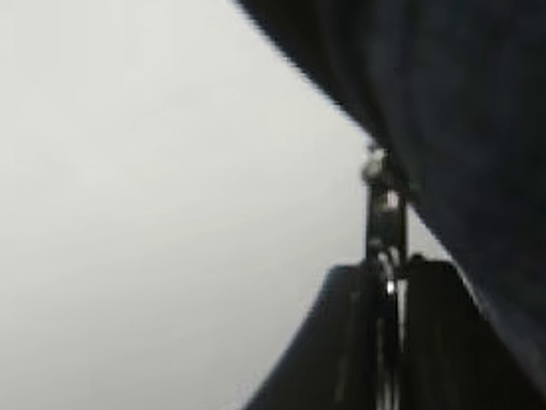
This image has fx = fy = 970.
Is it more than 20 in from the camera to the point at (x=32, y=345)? no
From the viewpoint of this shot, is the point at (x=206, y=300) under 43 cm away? yes
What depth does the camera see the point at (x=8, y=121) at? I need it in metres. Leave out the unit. 0.242
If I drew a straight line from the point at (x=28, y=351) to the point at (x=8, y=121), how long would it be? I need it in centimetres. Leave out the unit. 6.0
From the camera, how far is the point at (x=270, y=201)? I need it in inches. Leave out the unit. 8.4
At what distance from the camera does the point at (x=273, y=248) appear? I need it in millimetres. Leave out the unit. 208
